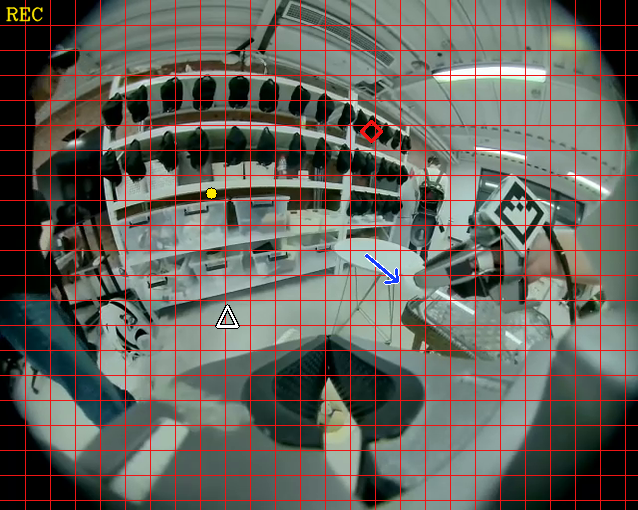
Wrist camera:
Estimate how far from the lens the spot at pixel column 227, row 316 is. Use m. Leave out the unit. 1.10
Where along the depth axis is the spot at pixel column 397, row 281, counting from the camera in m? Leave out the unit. 1.75
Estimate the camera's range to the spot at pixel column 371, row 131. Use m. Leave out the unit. 1.22
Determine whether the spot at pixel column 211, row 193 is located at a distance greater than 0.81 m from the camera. yes
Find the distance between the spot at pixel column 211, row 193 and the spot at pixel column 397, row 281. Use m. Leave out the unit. 2.27
